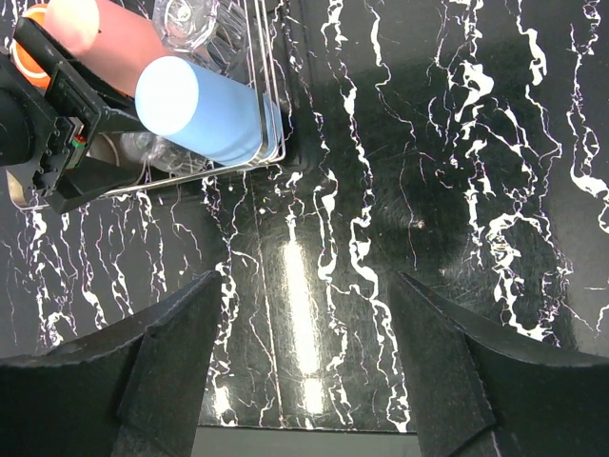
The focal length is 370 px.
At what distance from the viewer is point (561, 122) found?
0.340 meters

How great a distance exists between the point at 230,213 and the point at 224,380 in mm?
206

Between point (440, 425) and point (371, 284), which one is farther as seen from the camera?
point (371, 284)

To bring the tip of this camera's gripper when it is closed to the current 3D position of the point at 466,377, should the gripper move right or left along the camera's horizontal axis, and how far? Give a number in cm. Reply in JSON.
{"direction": "right", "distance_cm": 3.4}

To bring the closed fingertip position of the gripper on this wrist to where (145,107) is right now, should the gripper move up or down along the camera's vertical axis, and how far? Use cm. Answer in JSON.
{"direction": "up", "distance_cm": 11.8}

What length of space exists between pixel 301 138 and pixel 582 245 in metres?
0.296

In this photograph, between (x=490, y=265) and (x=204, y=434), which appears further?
(x=204, y=434)

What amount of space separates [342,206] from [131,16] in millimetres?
271

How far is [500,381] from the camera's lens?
0.063 meters

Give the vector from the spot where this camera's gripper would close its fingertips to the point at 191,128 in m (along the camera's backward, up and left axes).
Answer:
(-0.139, 0.101, 0.089)

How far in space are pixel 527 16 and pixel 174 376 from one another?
420mm

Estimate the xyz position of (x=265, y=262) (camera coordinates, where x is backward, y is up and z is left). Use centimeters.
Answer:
(-43.6, -3.5, 4.9)

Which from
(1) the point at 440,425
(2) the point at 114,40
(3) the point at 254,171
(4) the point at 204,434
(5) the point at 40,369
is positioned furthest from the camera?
(4) the point at 204,434

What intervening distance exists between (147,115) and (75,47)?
96 mm

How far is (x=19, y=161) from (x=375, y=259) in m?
0.323

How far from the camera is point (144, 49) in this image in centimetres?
34.8

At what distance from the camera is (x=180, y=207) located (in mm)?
469

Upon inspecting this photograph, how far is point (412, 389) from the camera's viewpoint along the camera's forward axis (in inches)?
4.69

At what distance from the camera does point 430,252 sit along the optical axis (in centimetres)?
37.9

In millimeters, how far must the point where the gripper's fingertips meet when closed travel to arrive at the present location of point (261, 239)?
293

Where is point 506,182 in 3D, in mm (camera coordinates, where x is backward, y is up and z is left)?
(-356, 48, -191)

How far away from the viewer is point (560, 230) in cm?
34.3

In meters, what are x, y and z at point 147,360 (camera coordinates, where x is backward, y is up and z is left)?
(-0.082, -0.028, 0.035)

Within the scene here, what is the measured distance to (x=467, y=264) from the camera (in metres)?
0.369

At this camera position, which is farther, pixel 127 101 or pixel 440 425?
pixel 127 101

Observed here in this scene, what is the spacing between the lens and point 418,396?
4.40 inches

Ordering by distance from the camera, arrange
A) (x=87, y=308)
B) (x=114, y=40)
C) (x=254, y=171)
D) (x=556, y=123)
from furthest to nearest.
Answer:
(x=87, y=308) > (x=254, y=171) > (x=556, y=123) > (x=114, y=40)
